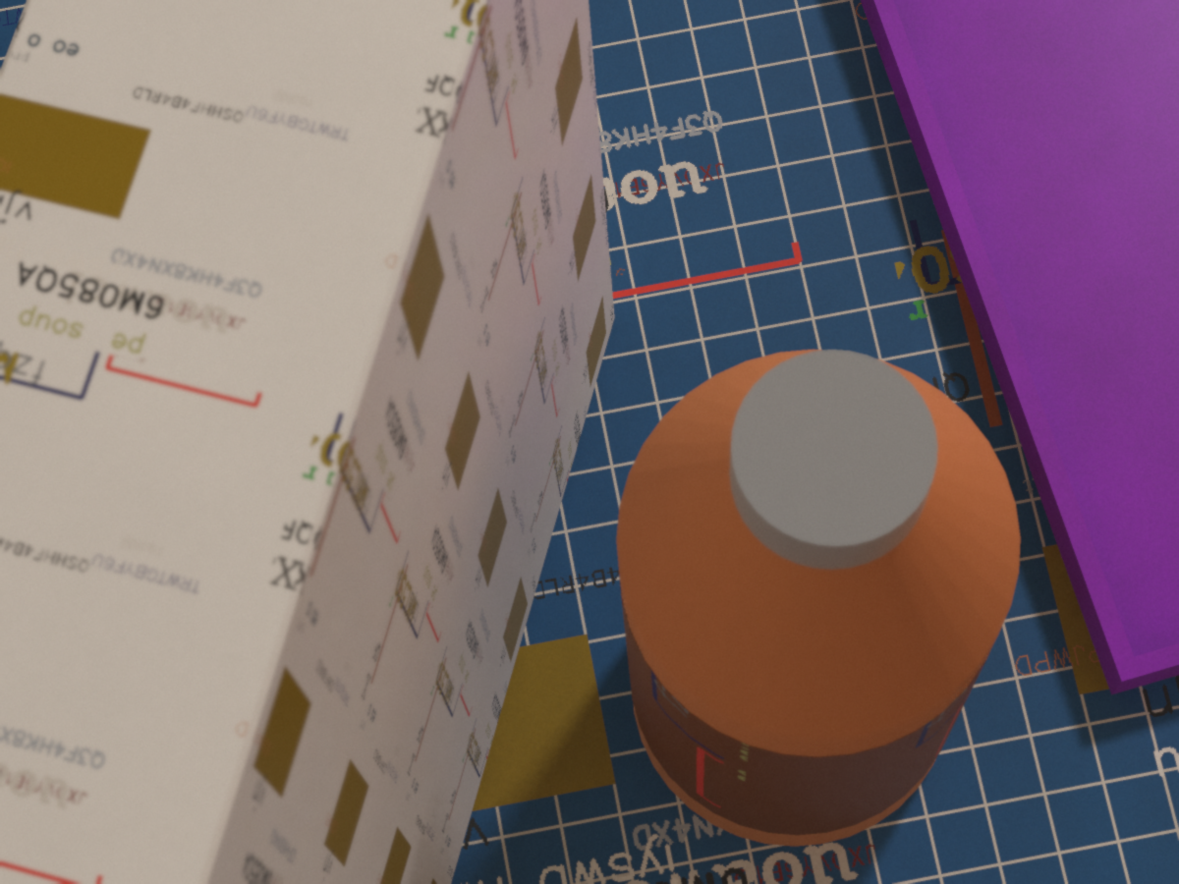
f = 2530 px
So which is further, the bottle at (810, 589) or the spot at (1031, 375)?
The spot at (1031, 375)

So which is further, the spot at (462, 427) or the spot at (636, 47)?
The spot at (636, 47)

So which is further, the spot at (165, 427) or the spot at (844, 536)?
The spot at (844, 536)

So which is further, the spot at (1139, 797) or the spot at (137, 10)?
The spot at (1139, 797)

Between the bottle at (810, 589) and the spot at (165, 427), what's the distance? Give it in cm. Roughly is fine.
About 11 cm

